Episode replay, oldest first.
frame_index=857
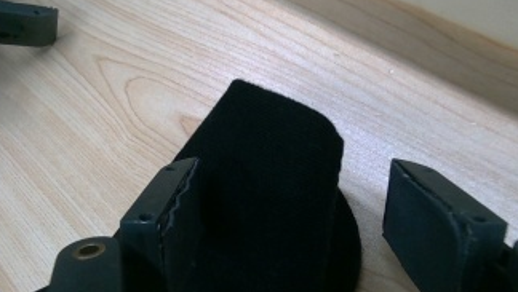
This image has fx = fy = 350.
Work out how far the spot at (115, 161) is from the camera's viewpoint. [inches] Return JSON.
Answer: {"answer_in": 6.9}
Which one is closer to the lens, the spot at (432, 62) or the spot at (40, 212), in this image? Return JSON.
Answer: {"answer": "spot at (432, 62)"}
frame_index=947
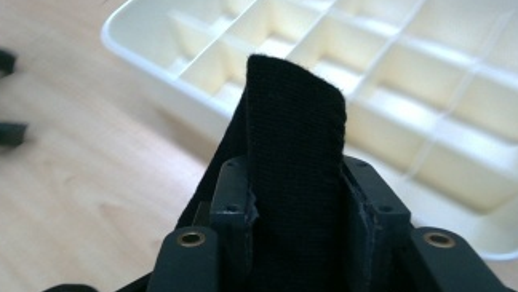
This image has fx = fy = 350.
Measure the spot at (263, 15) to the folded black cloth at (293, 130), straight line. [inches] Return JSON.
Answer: {"answer_in": 9.8}
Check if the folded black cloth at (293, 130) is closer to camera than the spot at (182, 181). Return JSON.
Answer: {"answer": true}
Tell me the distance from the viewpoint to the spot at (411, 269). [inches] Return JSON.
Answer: {"answer_in": 2.5}
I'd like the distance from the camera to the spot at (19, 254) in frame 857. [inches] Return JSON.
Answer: {"answer_in": 7.0}
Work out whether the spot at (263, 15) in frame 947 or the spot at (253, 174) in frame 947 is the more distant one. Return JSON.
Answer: {"answer": "spot at (263, 15) in frame 947"}
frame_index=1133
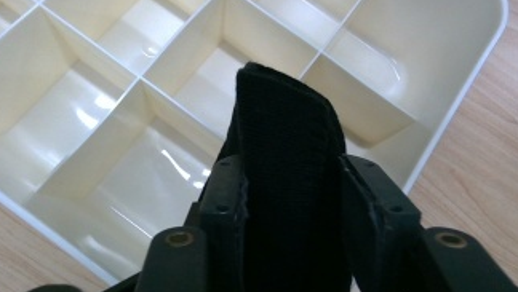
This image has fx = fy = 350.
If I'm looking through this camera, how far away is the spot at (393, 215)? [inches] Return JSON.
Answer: {"answer_in": 2.7}
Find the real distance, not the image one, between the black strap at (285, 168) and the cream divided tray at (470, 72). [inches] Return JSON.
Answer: {"answer_in": 4.2}
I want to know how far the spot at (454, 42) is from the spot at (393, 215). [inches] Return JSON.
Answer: {"answer_in": 6.0}
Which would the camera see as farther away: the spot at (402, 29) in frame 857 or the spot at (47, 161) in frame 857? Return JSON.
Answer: {"answer": "spot at (47, 161) in frame 857"}
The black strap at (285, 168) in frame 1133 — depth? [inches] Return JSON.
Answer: {"answer_in": 3.4}
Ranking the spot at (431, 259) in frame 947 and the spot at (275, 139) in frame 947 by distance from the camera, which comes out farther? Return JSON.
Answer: {"answer": "spot at (275, 139) in frame 947"}
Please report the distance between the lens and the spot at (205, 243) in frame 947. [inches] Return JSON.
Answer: {"answer_in": 2.7}
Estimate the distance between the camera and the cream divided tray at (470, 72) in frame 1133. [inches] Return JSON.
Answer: {"answer_in": 5.7}
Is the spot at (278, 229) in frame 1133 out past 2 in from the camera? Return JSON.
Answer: {"answer": true}
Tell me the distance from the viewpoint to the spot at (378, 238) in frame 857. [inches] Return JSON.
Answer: {"answer_in": 4.9}
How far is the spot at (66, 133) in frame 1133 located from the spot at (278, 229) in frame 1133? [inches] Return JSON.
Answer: {"answer_in": 6.2}
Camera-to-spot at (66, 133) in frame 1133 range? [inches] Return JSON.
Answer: {"answer_in": 7.5}
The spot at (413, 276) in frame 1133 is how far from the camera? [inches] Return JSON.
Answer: {"answer_in": 2.6}
